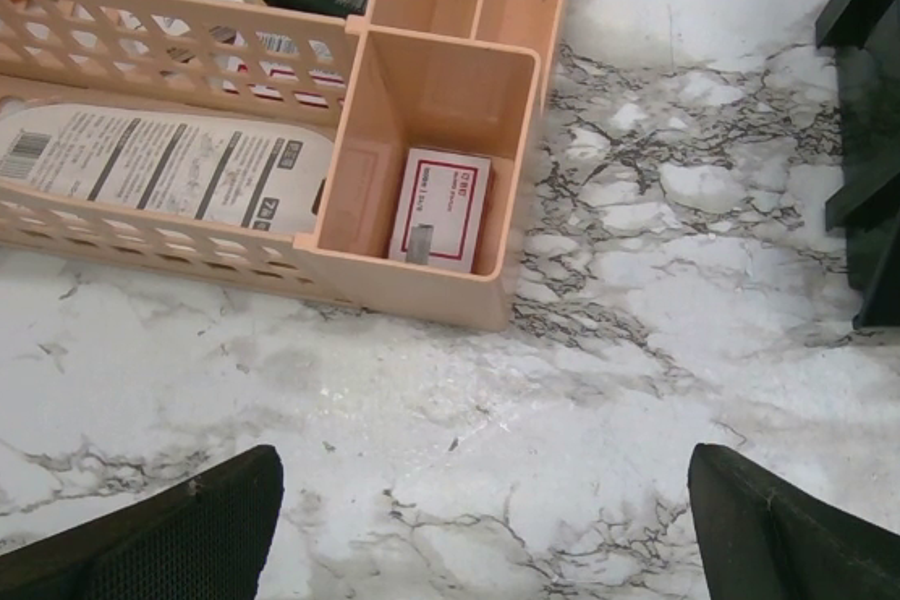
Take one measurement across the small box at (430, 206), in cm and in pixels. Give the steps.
Actual span ~ 3.5 cm
Edge pixels: (401, 201), (479, 216)
Span in pixels = sqrt((479 - 401)**2 + (216 - 201)**2) = 79 px
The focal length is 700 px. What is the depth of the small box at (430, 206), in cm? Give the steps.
Depth = focal length * actual span / span in pixels = 700 * 3.5 / 79 = 31.0 cm
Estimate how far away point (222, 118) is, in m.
0.322
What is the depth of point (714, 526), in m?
0.133
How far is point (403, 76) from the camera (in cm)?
26.9
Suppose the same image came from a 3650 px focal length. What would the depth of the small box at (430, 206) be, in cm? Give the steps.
Depth = focal length * actual span / span in pixels = 3650 * 3.5 / 79 = 161.7 cm
